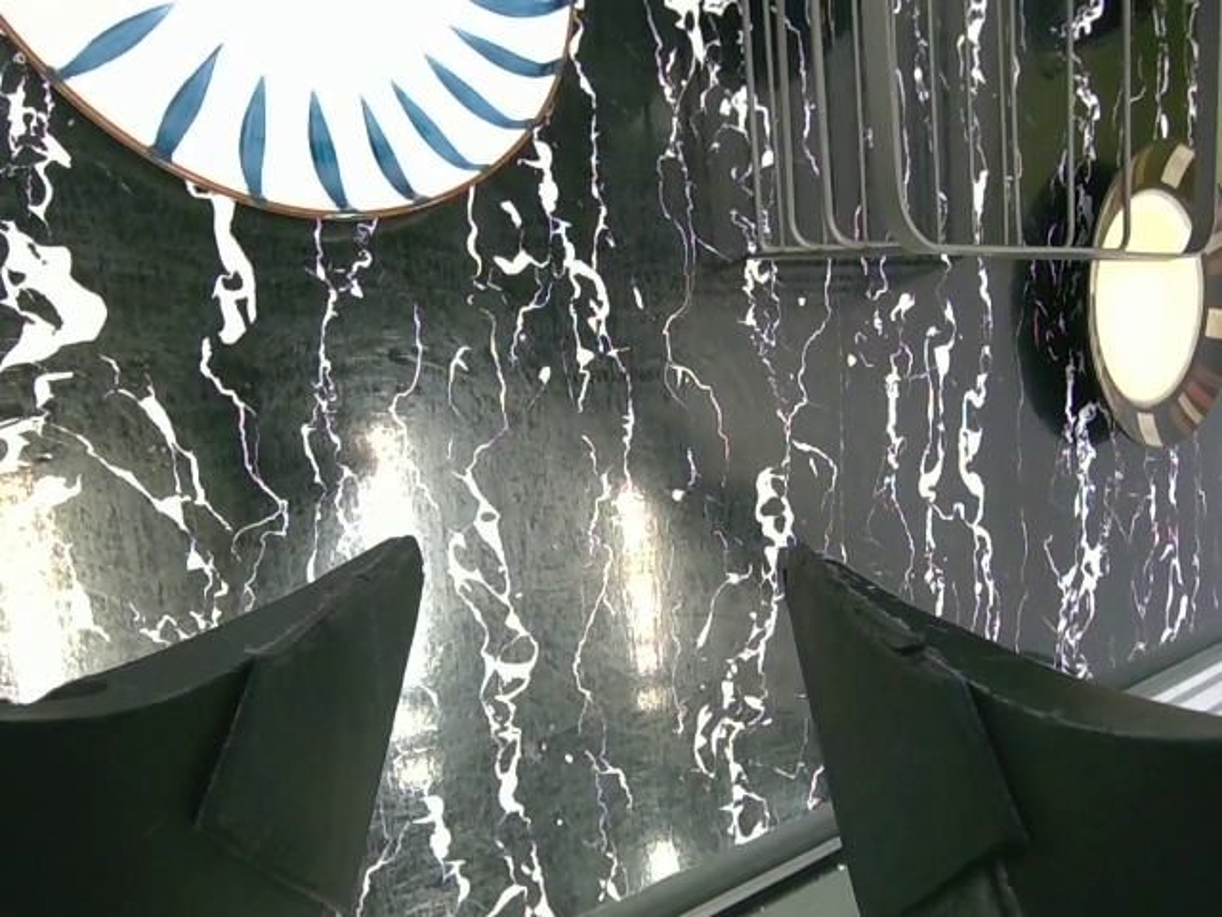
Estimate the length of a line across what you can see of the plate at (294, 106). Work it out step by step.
Actual span ~ 15.6 cm
Edge pixels: (81, 108), (545, 108)
Apparent span = 545 - 81 = 464 px
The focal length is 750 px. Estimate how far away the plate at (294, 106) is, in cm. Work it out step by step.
Depth = focal length * actual span / apparent span = 750 * 15.6 / 464 = 25.2 cm
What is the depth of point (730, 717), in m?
0.391
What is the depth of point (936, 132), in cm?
44.0
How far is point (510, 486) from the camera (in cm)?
31.9
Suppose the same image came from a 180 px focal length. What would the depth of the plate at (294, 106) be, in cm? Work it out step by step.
Depth = focal length * actual span / apparent span = 180 * 15.6 / 464 = 6.1 cm
